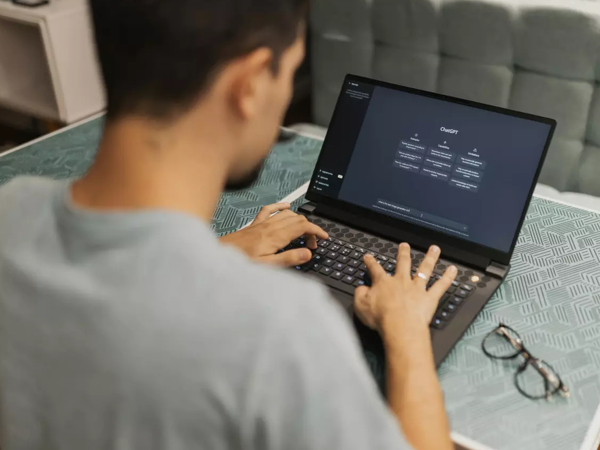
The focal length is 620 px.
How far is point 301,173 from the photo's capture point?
1.34 meters

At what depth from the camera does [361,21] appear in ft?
5.52

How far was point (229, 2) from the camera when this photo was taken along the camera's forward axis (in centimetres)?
56

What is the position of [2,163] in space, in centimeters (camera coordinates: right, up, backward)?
(-65, 13, -136)

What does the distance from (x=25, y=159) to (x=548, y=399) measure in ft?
3.83

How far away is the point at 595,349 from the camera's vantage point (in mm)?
844

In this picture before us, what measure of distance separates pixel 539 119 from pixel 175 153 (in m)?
0.64

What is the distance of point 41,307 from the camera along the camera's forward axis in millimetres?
546

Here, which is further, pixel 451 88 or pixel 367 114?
pixel 451 88

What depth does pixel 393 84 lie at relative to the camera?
3.61 feet

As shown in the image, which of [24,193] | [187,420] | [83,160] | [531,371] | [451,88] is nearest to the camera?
[187,420]

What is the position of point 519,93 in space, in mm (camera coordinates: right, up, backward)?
(544, 325, -1523)

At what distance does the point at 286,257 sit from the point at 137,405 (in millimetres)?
471

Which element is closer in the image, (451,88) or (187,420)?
(187,420)

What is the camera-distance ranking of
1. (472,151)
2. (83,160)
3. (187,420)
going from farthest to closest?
(83,160) > (472,151) > (187,420)

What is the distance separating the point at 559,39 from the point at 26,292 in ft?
4.22

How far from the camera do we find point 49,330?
0.54 meters

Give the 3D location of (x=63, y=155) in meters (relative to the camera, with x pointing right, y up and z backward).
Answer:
(-0.54, 0.16, -1.41)

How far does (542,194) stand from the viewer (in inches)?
53.4

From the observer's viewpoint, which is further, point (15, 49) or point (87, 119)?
point (15, 49)

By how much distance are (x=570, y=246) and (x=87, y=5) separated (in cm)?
85

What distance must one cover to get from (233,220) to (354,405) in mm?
694

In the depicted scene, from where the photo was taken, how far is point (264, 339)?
48 cm
